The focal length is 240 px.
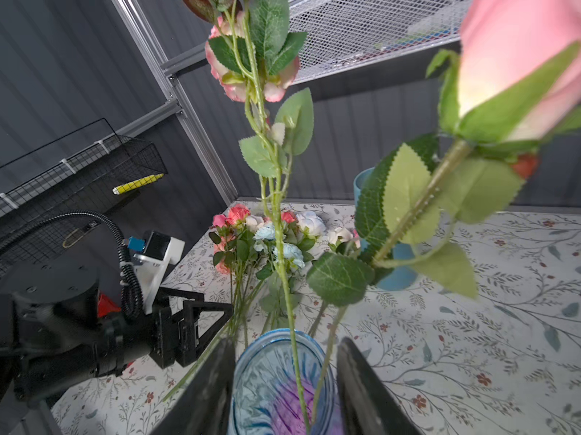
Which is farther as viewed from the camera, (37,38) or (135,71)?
(135,71)

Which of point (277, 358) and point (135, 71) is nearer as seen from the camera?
point (277, 358)

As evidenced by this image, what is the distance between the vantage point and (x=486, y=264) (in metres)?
0.45

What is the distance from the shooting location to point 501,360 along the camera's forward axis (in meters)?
0.35

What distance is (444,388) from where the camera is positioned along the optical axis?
1.151 feet

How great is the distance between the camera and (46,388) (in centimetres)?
22.0

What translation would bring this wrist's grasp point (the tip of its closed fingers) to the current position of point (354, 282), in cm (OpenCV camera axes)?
(3.9, -1.4, 4.6)

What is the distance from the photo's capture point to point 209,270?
0.71m

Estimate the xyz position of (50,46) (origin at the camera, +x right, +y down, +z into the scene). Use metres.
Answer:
(-0.547, -0.367, 0.536)

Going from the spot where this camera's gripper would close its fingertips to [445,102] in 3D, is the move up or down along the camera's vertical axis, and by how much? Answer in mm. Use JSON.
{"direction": "up", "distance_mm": 92}

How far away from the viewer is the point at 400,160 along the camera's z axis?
13.0 cm

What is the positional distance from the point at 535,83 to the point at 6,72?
81.6 centimetres

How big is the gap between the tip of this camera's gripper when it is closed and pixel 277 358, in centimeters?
17.3

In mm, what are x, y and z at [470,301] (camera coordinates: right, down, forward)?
(301, 132, 419)

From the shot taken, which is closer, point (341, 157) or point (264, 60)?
point (264, 60)

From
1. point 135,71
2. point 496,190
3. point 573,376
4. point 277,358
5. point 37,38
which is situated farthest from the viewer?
point 135,71

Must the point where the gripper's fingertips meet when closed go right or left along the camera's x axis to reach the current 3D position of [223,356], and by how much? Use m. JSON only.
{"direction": "left", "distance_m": 0.019}

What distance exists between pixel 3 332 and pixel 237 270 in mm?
437

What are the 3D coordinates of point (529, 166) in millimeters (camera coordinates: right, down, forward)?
(105, -21, 109)

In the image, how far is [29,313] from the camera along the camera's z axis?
0.19 metres

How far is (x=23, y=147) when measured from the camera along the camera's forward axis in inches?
20.20

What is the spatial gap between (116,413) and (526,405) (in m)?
0.68

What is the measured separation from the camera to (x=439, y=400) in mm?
343

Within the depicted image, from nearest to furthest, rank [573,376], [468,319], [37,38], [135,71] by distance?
[573,376] < [468,319] < [37,38] < [135,71]

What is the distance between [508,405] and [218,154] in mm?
915

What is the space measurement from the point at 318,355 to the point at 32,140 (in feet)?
2.37

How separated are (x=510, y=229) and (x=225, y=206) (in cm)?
87.6
